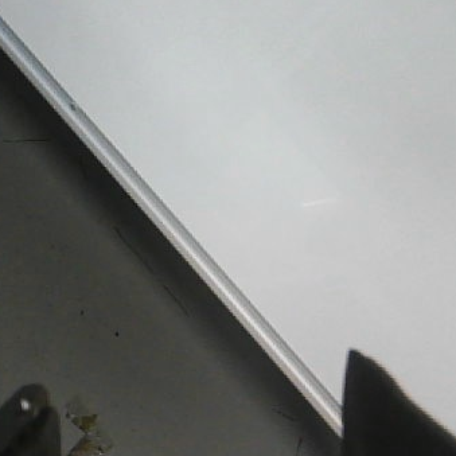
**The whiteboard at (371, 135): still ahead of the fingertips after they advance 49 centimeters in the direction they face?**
No.

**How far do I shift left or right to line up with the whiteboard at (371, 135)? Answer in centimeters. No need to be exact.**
9 right

